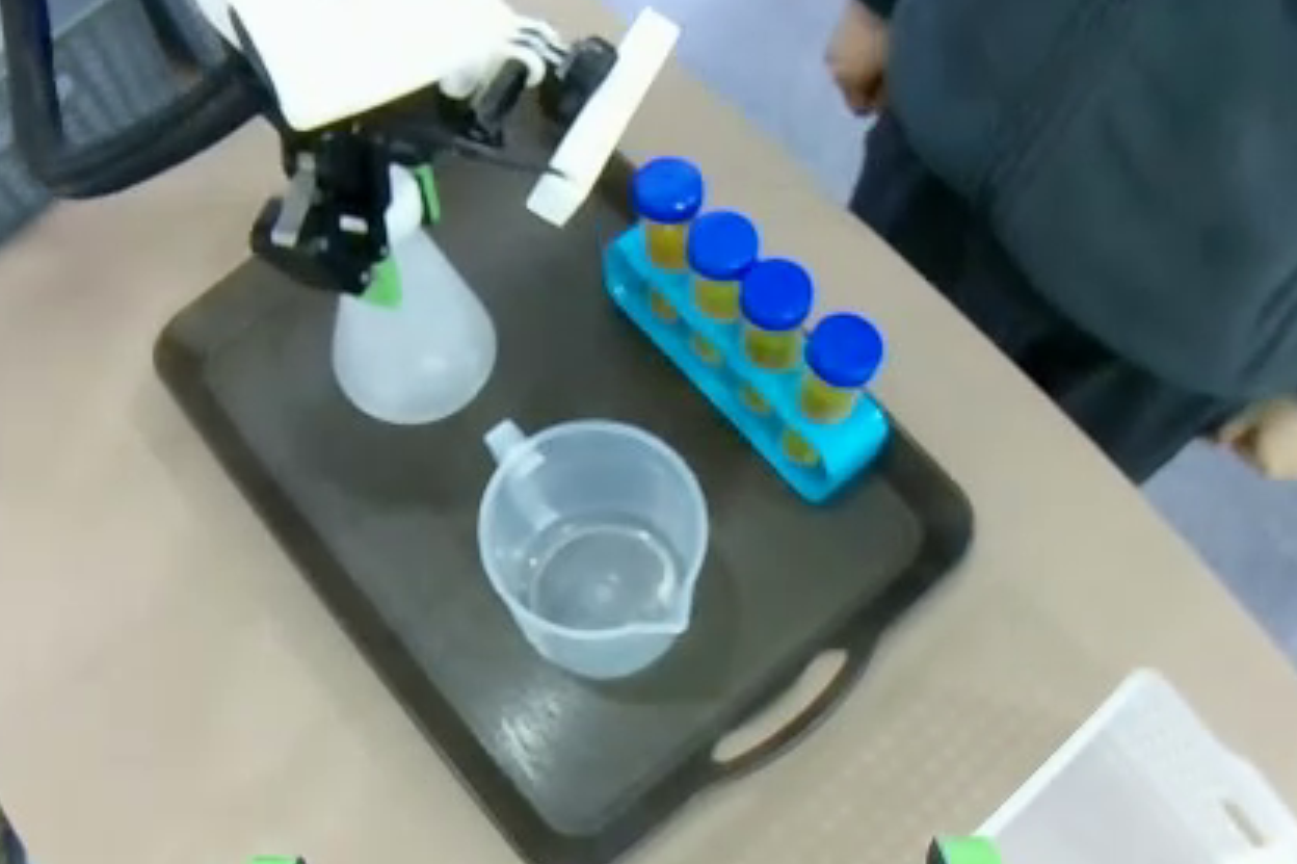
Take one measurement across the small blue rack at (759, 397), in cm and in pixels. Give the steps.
Real span ≈ 17.6 cm
Edges: (622, 234), (860, 472)
Span in the image = sqrt((860 - 622)^2 + (472 - 234)^2) = 337 px
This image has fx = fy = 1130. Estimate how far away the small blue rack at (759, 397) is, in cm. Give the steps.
Depth = focal length * real span / span in the image = 1130 * 17.6 / 337 = 59.0 cm
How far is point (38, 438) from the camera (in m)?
0.627
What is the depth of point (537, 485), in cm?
51.4
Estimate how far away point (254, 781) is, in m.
0.561
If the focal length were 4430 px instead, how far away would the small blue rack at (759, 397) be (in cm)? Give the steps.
Depth = focal length * real span / span in the image = 4430 * 17.6 / 337 = 231.4 cm
